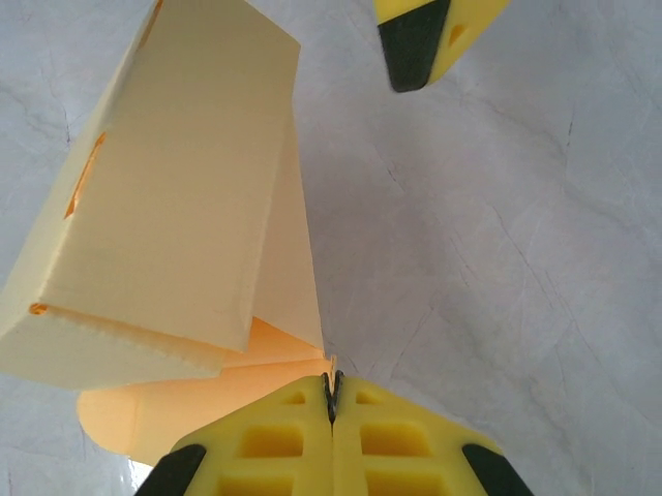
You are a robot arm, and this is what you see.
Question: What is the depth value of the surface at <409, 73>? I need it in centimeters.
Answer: 10.8 cm

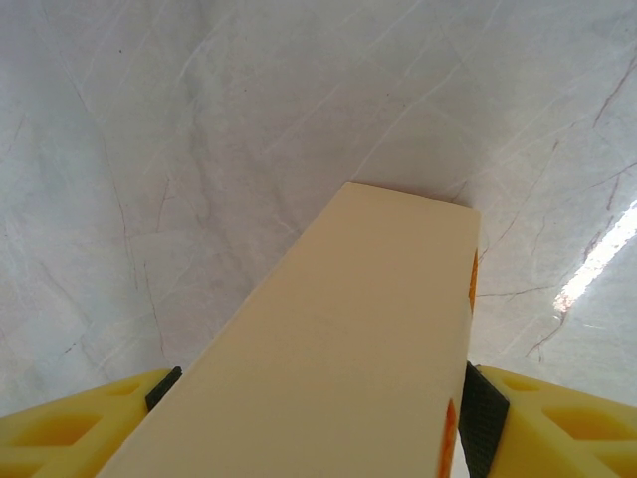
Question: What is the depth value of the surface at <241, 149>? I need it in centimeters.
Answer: 12.6 cm

